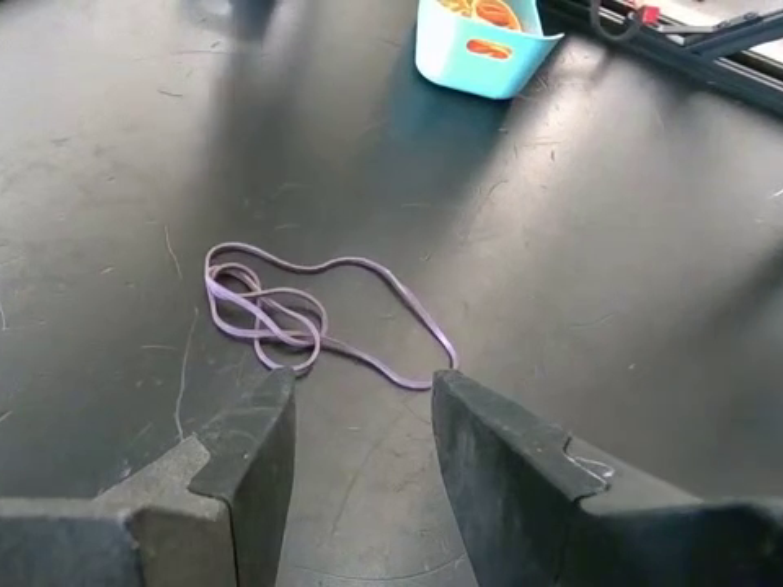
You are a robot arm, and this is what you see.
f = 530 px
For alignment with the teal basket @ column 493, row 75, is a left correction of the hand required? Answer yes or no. No.
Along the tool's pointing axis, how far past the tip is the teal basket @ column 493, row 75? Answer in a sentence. Depth-wise, along the approach, the teal basket @ column 493, row 75 lies in front of the fingers by 329 millimetres.
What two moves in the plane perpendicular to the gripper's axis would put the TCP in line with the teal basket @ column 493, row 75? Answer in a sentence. In the gripper frame, pointing the fingers straight at the teal basket @ column 493, row 75 calls for a shift of 120 millimetres to the right and 78 millimetres up.
